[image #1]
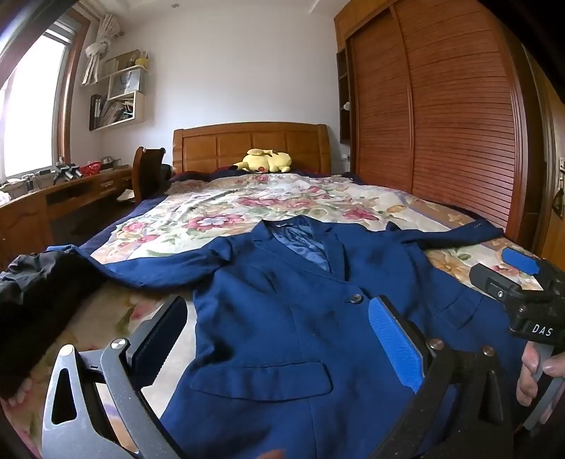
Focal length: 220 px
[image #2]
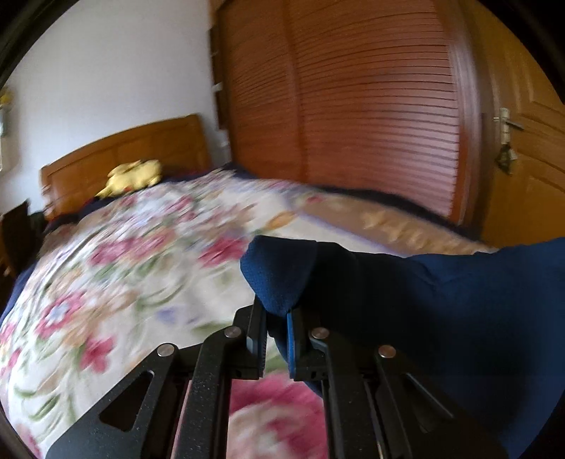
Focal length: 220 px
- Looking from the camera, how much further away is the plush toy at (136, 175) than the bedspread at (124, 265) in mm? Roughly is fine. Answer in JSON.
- {"estimate_mm": 635}
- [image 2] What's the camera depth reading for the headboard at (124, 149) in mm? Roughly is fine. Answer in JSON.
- {"estimate_mm": 1204}
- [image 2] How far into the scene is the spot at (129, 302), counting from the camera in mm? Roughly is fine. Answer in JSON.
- {"estimate_mm": 374}
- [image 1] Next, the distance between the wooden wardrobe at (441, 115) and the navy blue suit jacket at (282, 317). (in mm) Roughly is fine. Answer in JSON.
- {"estimate_mm": 1143}
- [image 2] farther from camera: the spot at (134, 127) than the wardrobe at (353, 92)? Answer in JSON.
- {"estimate": true}
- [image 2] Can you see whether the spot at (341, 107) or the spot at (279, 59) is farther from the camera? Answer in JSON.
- {"estimate": "spot at (279, 59)"}
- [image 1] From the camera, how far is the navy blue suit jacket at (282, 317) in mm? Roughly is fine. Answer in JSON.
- {"estimate_mm": 268}
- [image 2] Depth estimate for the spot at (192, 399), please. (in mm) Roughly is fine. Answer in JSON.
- {"estimate_mm": 43}
